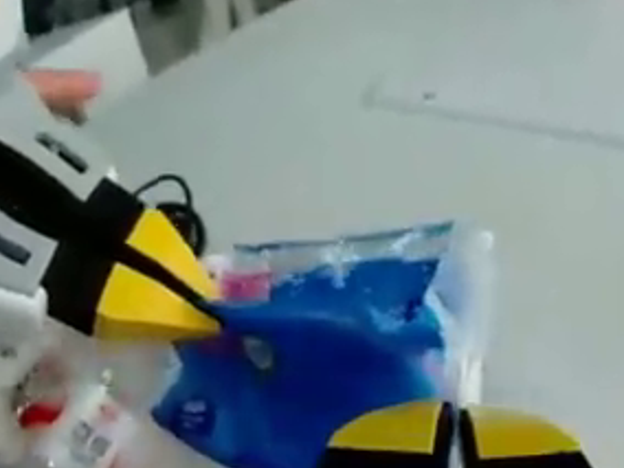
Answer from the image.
Q: Is pixel 484,209 out past 120 mm from the camera?
A: Yes
Q: Depth estimate for pixel 491,174, please. A rough figure will do. Tell me briefly.
A: I'd say 300 mm.
Q: Report the depth value at pixel 427,62. A rough figure will do. Tell me briefly.
A: Pixel 427,62 sits about 469 mm away.
Q: Give me the range from the camera to pixel 179,304. A rough figure will do. Tell me briefly.
A: It's roughly 163 mm from the lens.
Q: Is pixel 343,115 nearer to the camera than pixel 214,451, or the other way round? Tell me briefly.
A: Pixel 214,451 sits closer.
Q: what is distance of pixel 607,238 to the camera
A rough figure will do. Tell me briefly.
A: Maybe 227 mm.
